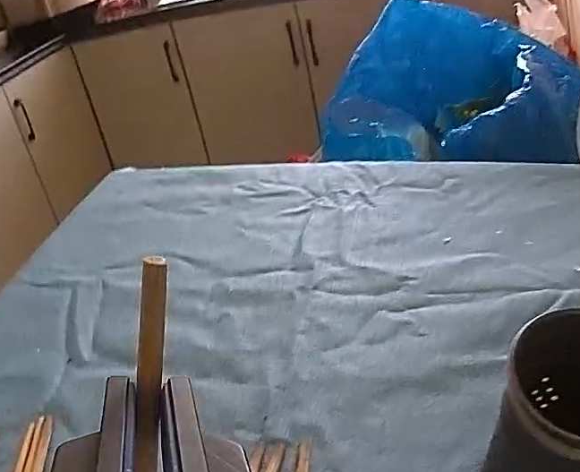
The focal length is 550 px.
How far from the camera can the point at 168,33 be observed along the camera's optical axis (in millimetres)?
1496

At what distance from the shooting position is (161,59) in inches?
60.90

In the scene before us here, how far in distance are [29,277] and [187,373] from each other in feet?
0.765

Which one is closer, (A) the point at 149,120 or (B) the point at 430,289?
(B) the point at 430,289

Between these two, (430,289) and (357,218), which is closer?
(430,289)

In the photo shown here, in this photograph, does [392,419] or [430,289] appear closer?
[392,419]

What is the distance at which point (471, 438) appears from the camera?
0.309 meters

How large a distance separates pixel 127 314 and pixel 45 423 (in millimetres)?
124

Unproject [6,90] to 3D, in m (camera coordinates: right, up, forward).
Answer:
(-0.730, 0.398, 1.278)

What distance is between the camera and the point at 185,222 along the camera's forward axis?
1.825 feet

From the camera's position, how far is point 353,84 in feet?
2.526

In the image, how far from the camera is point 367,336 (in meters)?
0.392

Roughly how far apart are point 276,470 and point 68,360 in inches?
7.87

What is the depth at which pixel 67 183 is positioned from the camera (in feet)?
5.107

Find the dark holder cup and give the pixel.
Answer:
[570,422]

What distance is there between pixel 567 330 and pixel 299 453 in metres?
0.168

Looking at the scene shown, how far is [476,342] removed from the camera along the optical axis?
37.2 cm

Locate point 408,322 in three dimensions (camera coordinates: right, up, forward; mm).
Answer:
(89, -62, 397)
